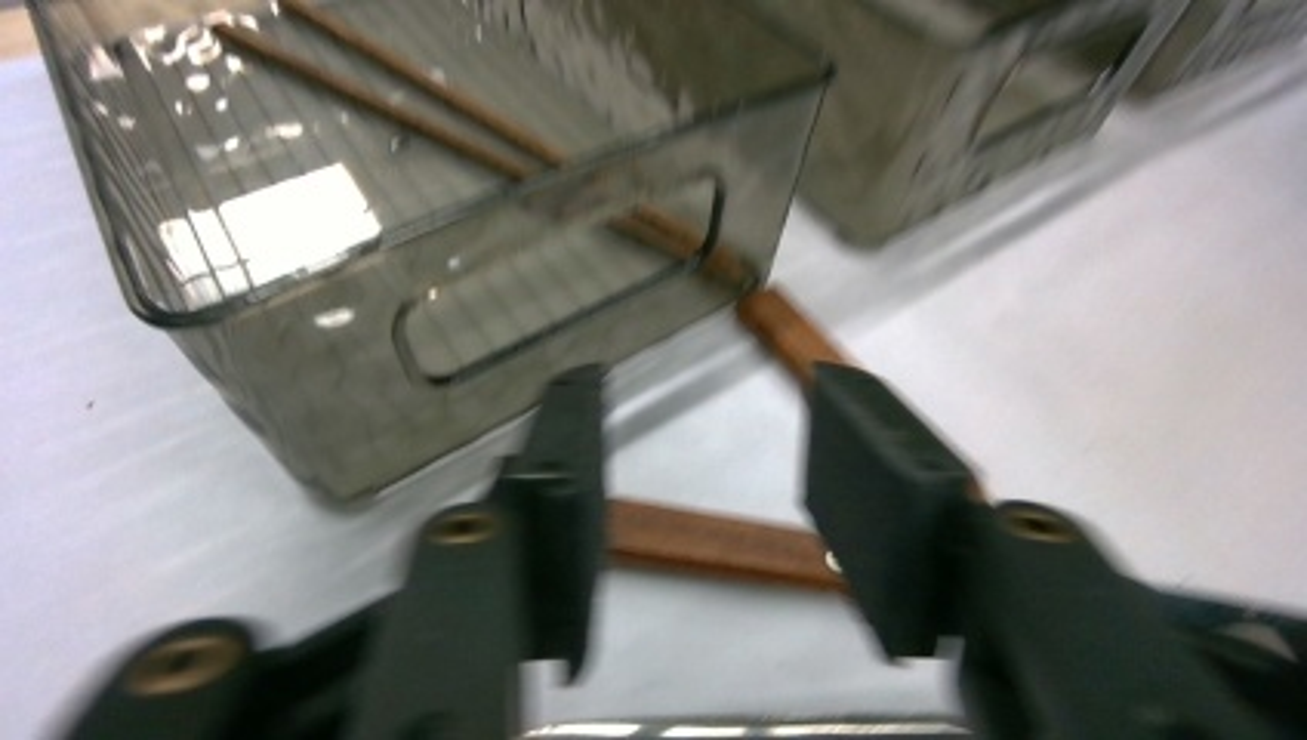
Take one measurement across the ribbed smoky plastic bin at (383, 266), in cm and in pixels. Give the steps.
True span ~ 15.5 cm
Edge pixels: (109, 251), (772, 251)
Span in pixels = 772 - 109 = 663 px
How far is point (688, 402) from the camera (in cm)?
19.4
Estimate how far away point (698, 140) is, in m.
0.146
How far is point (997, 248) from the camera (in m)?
0.240
